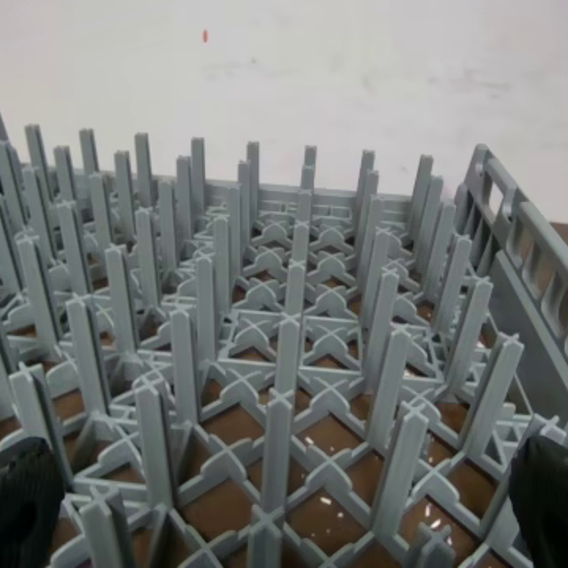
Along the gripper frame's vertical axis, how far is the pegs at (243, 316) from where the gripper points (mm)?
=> Move 110 mm down.
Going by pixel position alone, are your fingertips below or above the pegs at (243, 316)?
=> The fingertips appear below the pegs at (243, 316) in the photo.
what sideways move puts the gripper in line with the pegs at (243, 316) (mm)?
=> 26 mm left or so.
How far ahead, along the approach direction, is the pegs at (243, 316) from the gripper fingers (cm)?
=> Approx. 25.1 cm.
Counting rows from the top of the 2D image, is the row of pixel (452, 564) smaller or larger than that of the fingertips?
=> The row number is larger for pixel (452, 564).
